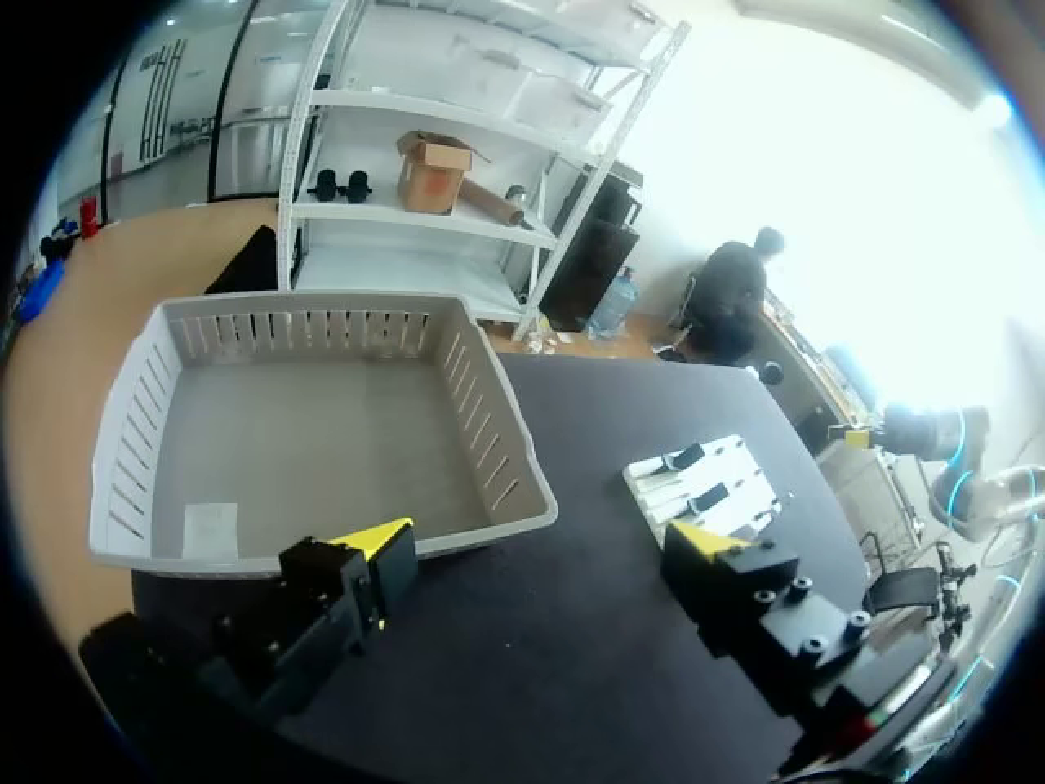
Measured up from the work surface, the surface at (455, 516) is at 0 cm.
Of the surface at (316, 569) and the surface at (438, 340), the surface at (316, 569) is higher.
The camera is 26 cm above the work surface.
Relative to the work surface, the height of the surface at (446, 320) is 5 cm.
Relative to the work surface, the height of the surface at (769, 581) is 21 cm.
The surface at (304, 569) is 17 cm above the work surface.
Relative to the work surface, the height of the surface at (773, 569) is 21 cm.
